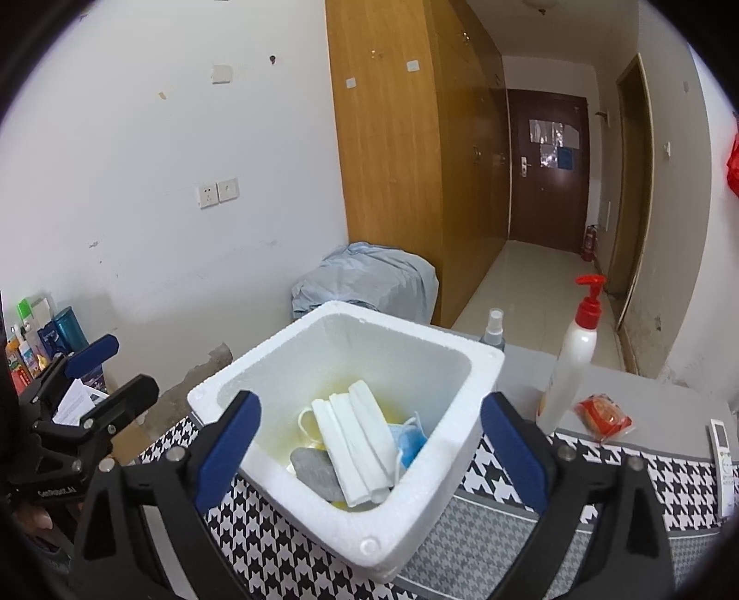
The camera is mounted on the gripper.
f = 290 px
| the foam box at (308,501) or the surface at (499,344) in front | the foam box at (308,501) |
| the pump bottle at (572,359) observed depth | 232 mm |
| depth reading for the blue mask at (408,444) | 183 mm |
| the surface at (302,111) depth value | 1102 mm |
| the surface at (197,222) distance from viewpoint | 887 mm |
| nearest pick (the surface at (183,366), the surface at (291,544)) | the surface at (291,544) |
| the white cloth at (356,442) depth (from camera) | 237 mm |
